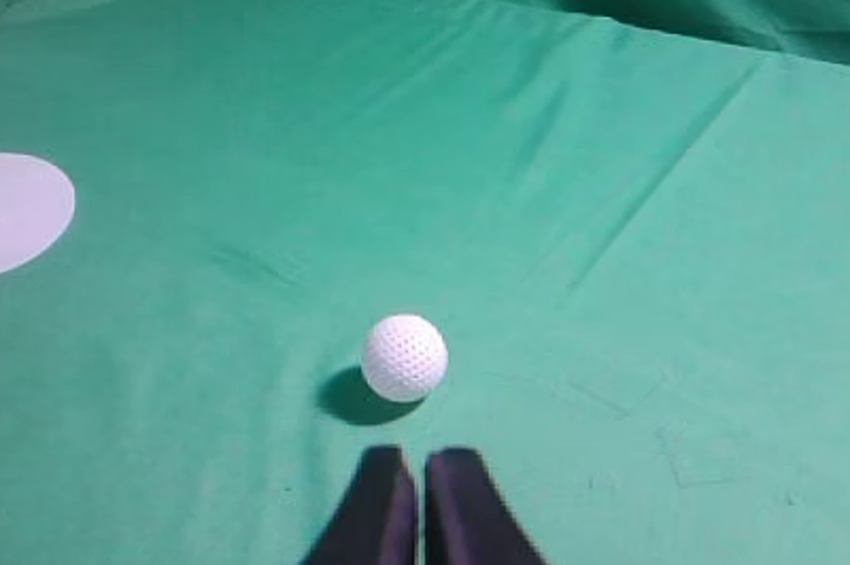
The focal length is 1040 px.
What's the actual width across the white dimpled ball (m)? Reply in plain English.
Roughly 0.040 m.
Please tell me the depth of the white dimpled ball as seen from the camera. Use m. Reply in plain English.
The camera is 0.471 m from the white dimpled ball.
